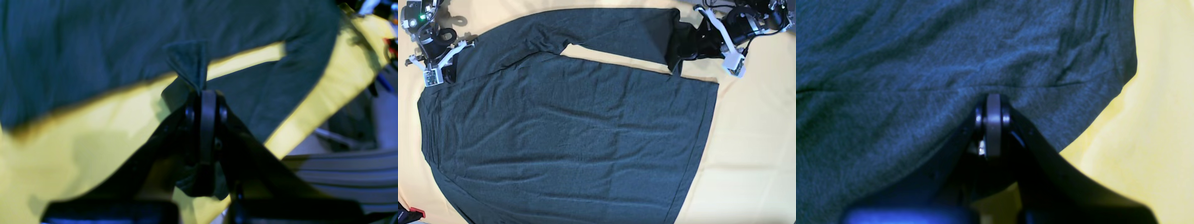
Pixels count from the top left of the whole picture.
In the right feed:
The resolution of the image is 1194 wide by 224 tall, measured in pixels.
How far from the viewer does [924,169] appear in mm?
60

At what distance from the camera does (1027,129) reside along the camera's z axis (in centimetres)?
8.3

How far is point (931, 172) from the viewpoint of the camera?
0.058 meters
